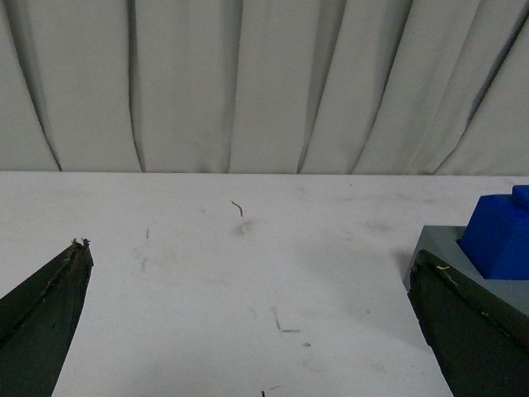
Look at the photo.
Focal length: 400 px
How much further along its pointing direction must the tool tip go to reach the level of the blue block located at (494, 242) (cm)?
18.1
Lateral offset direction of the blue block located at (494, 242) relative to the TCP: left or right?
right
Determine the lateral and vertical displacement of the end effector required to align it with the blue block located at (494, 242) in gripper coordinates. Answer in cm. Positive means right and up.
(23.6, -15.9)
